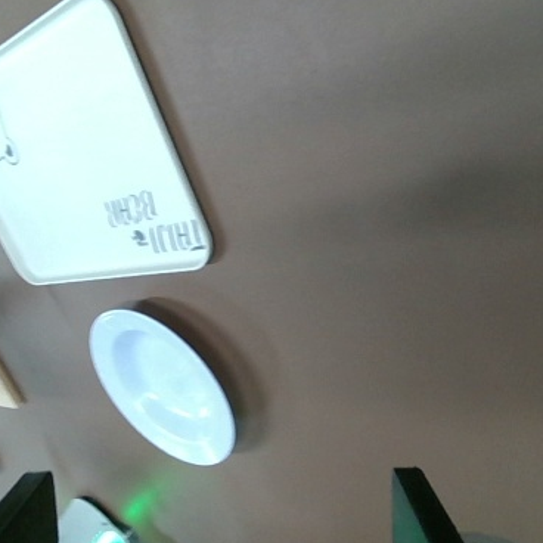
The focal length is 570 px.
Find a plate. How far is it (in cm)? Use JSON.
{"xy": [160, 384], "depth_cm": 70.9}
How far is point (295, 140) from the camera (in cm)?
43.7
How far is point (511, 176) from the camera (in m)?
0.35
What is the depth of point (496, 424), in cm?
44.9
